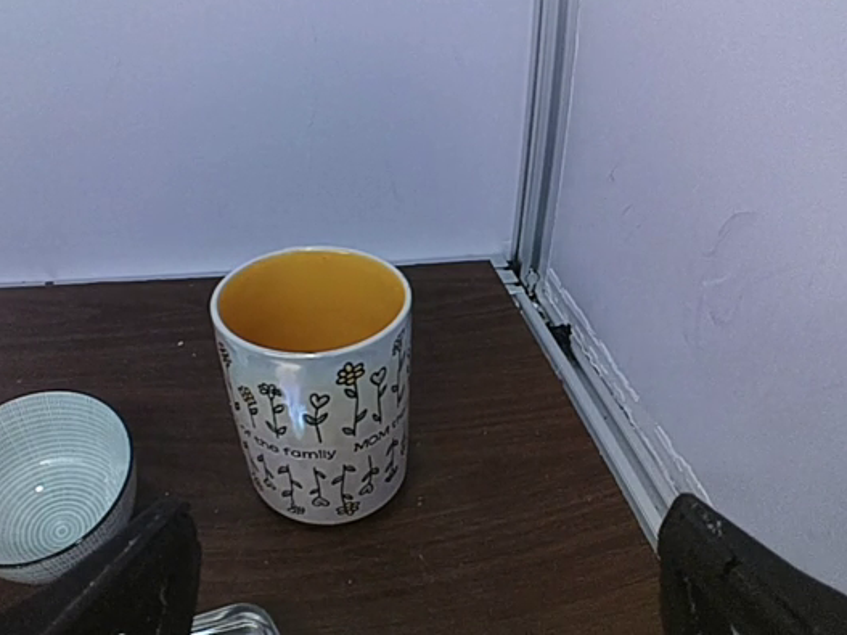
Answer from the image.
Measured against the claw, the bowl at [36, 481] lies left.
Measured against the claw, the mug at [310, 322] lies left.
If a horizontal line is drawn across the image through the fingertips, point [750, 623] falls below it.
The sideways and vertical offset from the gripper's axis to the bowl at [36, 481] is 21 cm left and 12 cm down.
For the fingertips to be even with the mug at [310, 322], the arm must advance 17 cm.
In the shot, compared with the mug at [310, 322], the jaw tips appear lower.
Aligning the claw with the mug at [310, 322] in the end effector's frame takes 6 cm left and 6 cm down.
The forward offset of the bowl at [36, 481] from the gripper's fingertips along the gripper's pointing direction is 9 cm.
